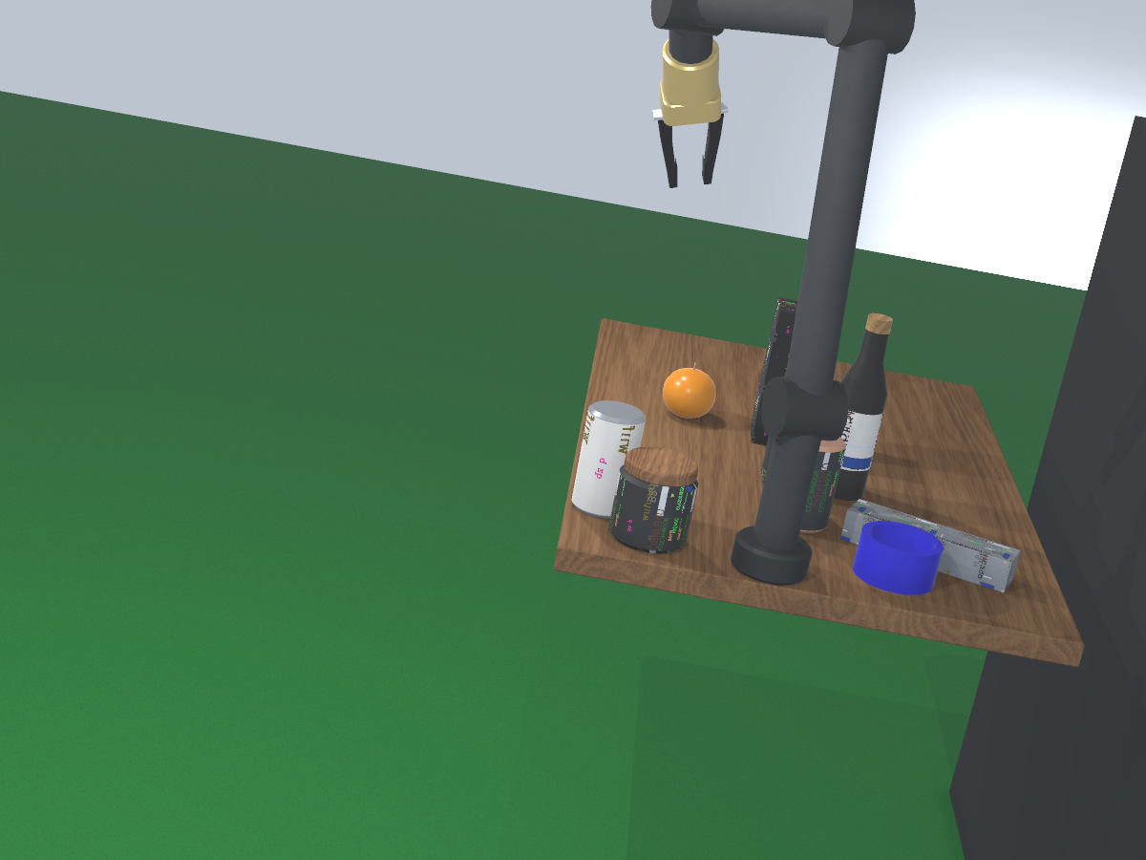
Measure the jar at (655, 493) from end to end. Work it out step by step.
Physical size ≈ 11.7 cm
Edges: (644, 551), (664, 449)
Apparent size = √((664 - 644)² + (551 - 449)²) = 104 px
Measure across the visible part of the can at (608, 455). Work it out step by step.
Physical size ≈ 13.2 cm
Edges: (597, 516), (619, 402)
Apparent size = √((619 - 597)² + (516 - 402)²) = 116 px
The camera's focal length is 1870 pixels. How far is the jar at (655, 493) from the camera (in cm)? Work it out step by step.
Distance from the camera = focal length · physical size / apparent size = 1870 · 11.7 / 104 = 210.4 cm
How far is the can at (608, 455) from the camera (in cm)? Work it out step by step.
Distance from the camera = focal length · physical size / apparent size = 1870 · 13.2 / 116 = 212.8 cm
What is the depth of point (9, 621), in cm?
313.2
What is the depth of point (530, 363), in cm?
488.0
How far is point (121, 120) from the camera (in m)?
6.648
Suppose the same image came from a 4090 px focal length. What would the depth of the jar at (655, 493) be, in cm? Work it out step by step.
Distance from the camera = focal length · physical size / apparent size = 4090 · 11.7 / 104 = 460.1 cm
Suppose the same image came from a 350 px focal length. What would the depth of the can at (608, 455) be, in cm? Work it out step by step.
Distance from the camera = focal length · physical size / apparent size = 350 · 13.2 / 116 = 39.8 cm
